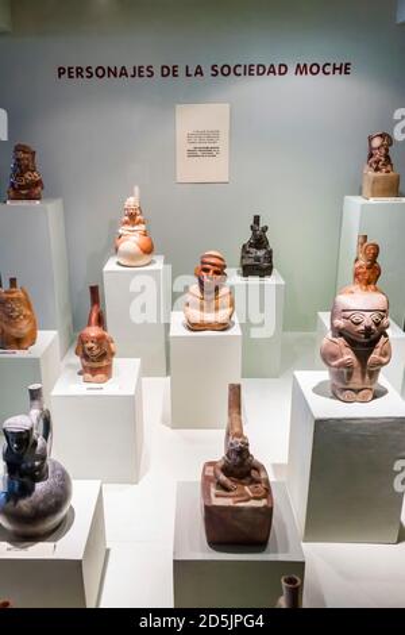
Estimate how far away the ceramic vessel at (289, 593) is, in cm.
164.3
